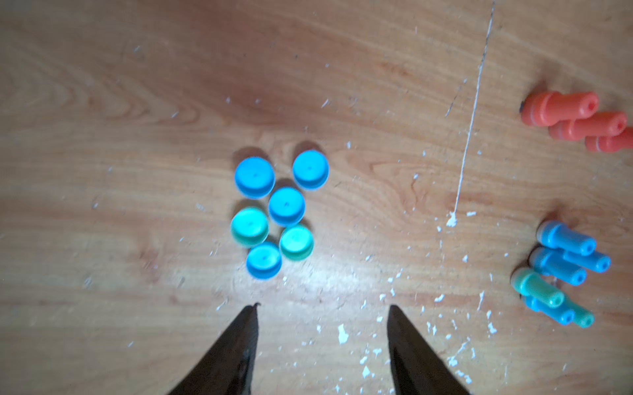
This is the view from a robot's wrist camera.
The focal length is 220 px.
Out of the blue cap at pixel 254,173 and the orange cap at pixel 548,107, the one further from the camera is the orange cap.
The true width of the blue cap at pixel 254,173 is 2.7 cm.
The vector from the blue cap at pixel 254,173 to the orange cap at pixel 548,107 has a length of 23.6 cm.
